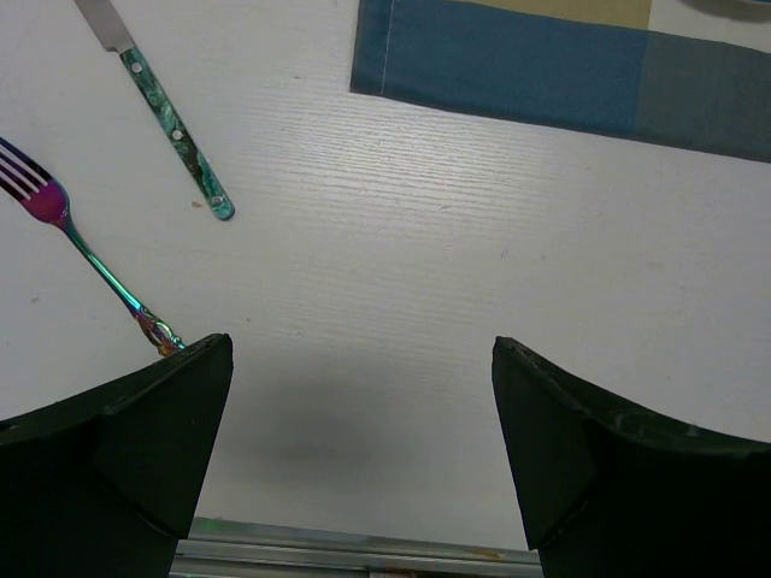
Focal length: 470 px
What lateral offset do the fingertips have to make up to be aligned with the fork?
215 mm to the left
If the end effector travels 66 mm straight along where it's pointed, does it stop short of the fork? Reply YES or NO.
YES
Identify whether the green-handled knife is left or right of the gripper in the image.
Left
Would a move to the left bring the gripper in line with the green marbled handle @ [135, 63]? Reply YES or NO.
YES
How far is it, along the gripper's heading, from the fingertips to the green-handled knife?
227 mm
